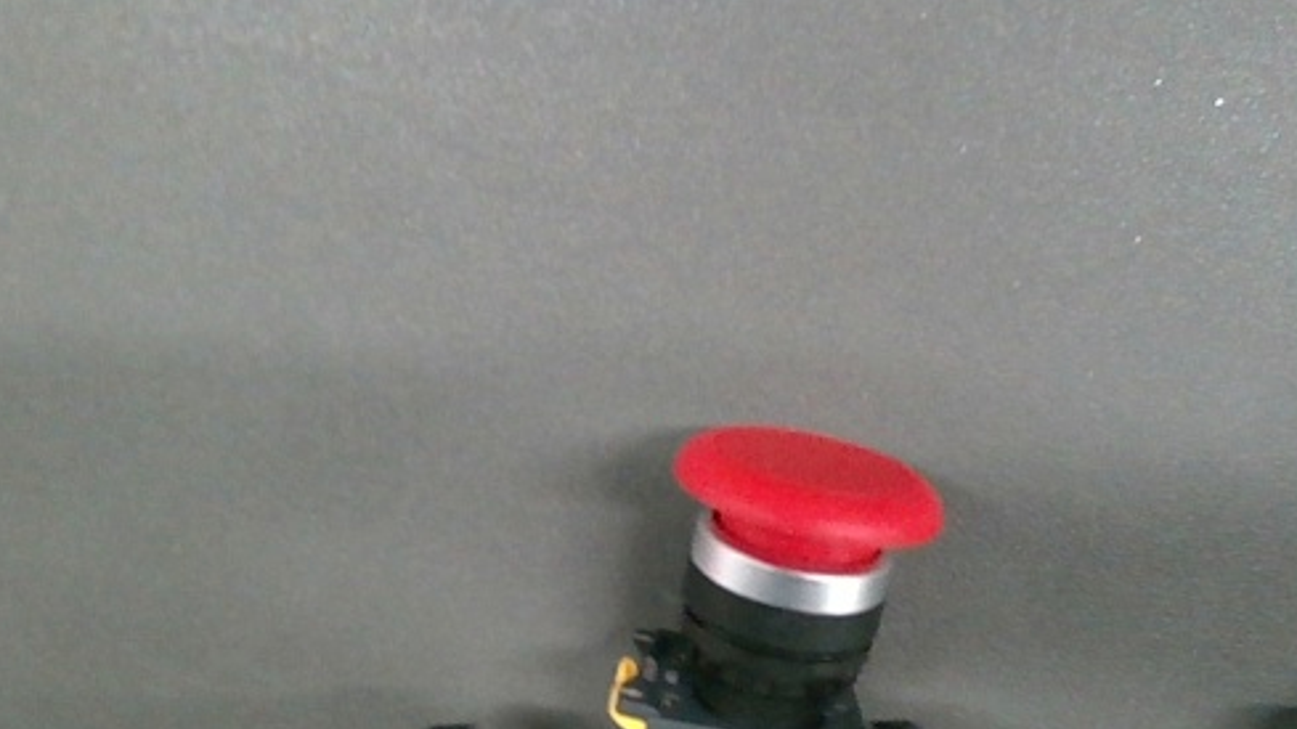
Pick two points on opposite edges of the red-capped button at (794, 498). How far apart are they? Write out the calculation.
Actual size ≈ 3.6 cm
Endpoints: (674, 468), (936, 534)
Size in the image = √((936 − 674)² + (534 − 468)²) = 270 px
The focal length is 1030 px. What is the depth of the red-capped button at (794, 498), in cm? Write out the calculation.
Depth = focal length × actual size ÷ size in the image = 1030 × 3.6 ÷ 270 = 13.7 cm
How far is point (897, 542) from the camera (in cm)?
13.5
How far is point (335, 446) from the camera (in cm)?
16.4
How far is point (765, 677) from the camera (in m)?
0.140
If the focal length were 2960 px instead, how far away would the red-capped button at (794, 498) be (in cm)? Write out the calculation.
Depth = focal length × actual size ÷ size in the image = 2960 × 3.6 ÷ 270 = 39.5 cm
